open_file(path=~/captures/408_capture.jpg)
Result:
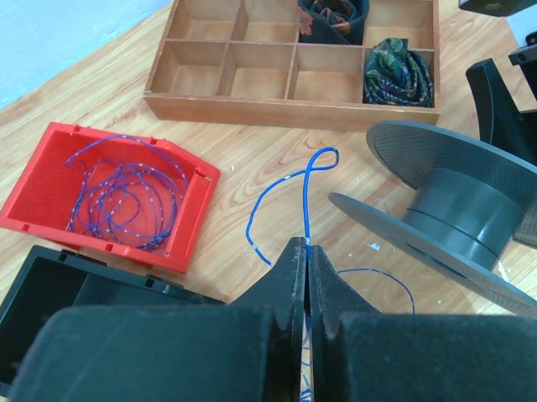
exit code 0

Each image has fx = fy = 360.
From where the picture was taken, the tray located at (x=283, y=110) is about 0.427 m away.
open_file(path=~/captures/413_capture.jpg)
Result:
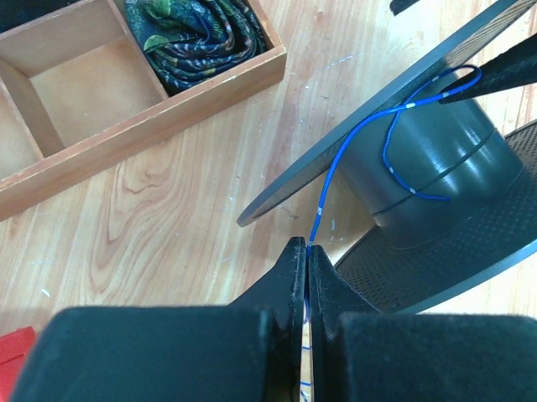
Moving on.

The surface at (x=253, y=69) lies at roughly 0.252 m from the camera.
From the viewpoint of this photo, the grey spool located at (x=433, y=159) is 0.157 m away.
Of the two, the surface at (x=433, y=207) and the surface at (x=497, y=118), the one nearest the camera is the surface at (x=433, y=207).
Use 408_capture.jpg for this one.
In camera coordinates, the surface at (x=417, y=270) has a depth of 0.367 m.
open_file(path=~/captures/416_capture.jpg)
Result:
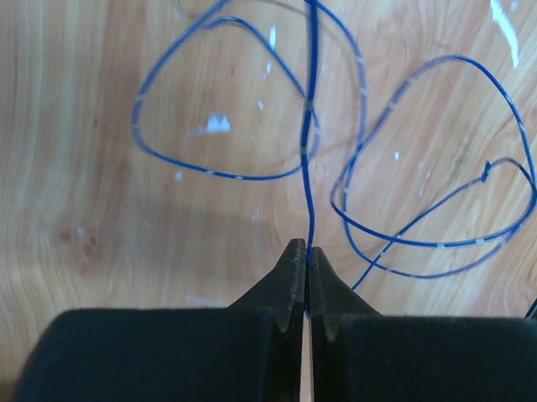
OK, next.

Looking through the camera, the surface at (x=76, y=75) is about 0.146 m away.
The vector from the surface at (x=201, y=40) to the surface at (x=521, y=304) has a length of 0.249 m.
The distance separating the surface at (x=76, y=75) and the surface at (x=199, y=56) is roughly 0.047 m.
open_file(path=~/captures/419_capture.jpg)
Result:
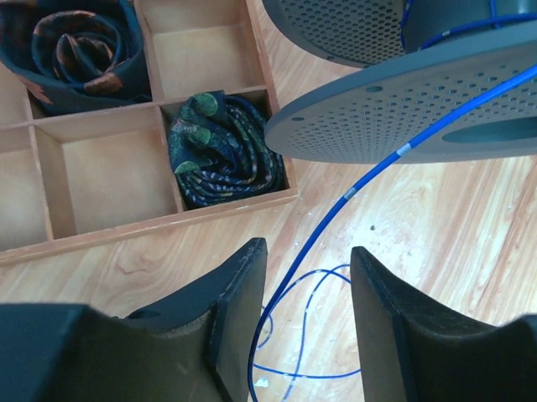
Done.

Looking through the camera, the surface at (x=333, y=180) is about 0.331 m away.
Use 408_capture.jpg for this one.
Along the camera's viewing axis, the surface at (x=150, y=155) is 0.407 m out.
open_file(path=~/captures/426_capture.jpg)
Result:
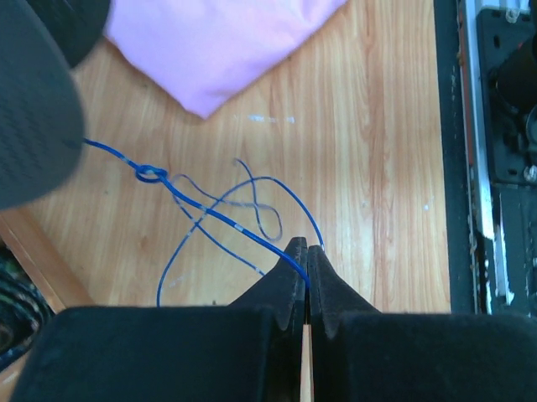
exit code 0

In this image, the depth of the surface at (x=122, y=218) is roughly 0.312 m.
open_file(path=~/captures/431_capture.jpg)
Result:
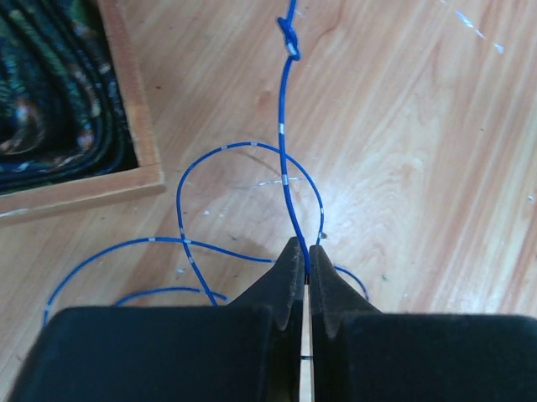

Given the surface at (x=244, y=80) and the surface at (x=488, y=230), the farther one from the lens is the surface at (x=488, y=230).
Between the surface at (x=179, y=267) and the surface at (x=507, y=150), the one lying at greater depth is the surface at (x=507, y=150).
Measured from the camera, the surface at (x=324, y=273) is 0.105 m away.
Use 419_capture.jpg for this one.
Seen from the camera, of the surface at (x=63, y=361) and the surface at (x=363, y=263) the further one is the surface at (x=363, y=263).
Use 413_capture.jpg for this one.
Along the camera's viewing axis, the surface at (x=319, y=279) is 0.099 m out.
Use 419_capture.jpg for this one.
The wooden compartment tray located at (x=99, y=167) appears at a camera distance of 0.310 m.
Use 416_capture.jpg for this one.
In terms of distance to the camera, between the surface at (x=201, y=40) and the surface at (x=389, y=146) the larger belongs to the surface at (x=389, y=146).
